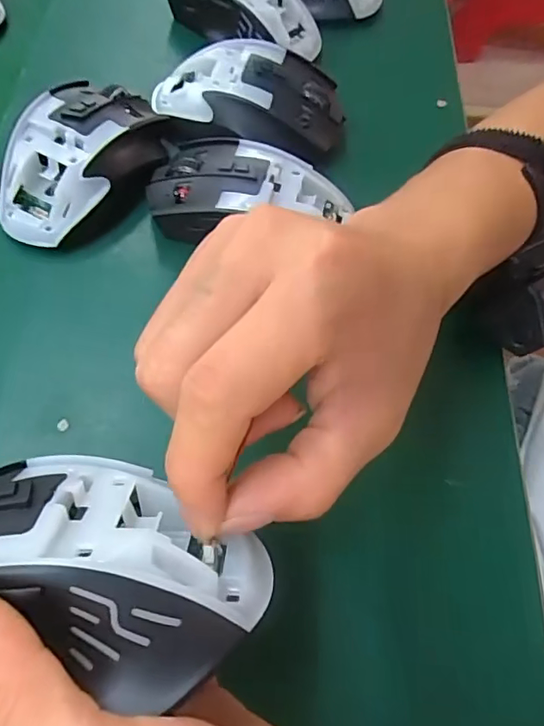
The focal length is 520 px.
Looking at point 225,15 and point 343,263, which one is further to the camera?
point 225,15

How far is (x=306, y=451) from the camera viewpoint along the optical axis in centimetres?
15.1

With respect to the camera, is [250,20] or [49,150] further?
[250,20]

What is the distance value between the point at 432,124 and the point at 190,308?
1.675 ft

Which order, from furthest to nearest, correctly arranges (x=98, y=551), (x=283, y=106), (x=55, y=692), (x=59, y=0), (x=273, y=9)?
(x=59, y=0)
(x=273, y=9)
(x=283, y=106)
(x=98, y=551)
(x=55, y=692)

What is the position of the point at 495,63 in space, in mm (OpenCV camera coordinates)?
(711, -970, 1737)

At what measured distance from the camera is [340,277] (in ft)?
0.42

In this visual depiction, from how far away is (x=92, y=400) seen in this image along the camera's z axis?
9.67 inches

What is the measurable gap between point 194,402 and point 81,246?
0.618 ft

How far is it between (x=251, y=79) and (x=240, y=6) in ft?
0.25

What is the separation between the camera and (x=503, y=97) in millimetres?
1792

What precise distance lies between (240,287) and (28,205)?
0.666ft

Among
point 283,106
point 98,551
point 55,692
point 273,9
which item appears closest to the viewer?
point 55,692

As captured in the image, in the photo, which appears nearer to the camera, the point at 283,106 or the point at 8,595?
the point at 8,595

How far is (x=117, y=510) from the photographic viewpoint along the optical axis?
0.464ft

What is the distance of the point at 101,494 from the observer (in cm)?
14.7

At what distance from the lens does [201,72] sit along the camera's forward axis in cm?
31.0

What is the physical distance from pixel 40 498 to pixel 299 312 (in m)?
0.08

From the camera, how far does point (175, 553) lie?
13.2cm

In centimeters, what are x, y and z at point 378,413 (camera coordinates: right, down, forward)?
(3.0, 1.4, 15.7)

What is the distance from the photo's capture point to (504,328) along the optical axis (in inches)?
10.31

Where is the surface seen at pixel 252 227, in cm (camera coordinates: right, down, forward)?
(-0.6, -3.7, 14.2)
